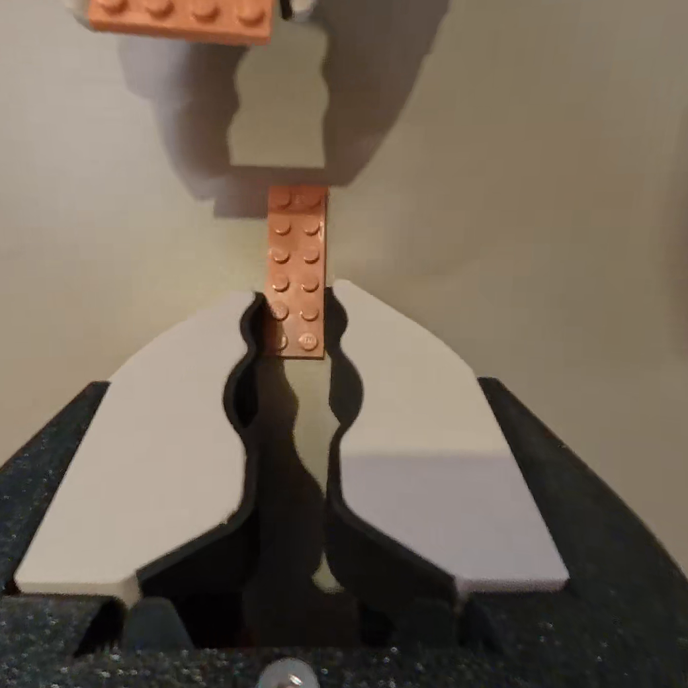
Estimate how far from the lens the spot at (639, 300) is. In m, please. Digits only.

0.149

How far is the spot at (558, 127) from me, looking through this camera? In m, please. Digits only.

0.157

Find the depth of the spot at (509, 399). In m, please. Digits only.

0.094

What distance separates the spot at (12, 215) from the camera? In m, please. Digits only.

0.147

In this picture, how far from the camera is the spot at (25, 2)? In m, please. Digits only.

0.158

